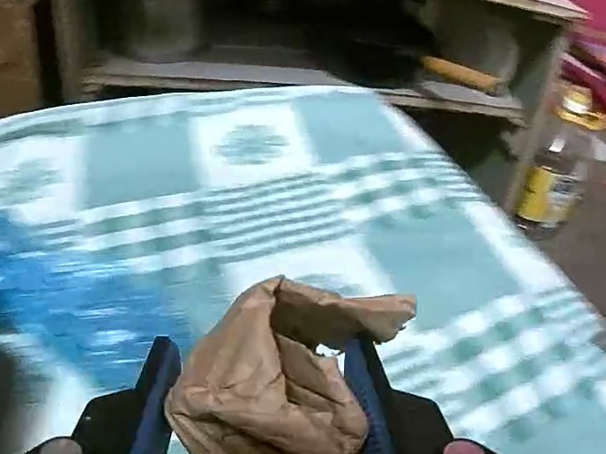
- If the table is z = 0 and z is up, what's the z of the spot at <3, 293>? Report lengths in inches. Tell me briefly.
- It's 1.4 in up.
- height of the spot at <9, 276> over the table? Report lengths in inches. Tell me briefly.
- It's 1.5 in up.
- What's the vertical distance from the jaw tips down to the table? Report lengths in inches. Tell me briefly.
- The drop is 3.7 in.
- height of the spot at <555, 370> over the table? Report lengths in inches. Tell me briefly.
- Its height is 0.0 in.
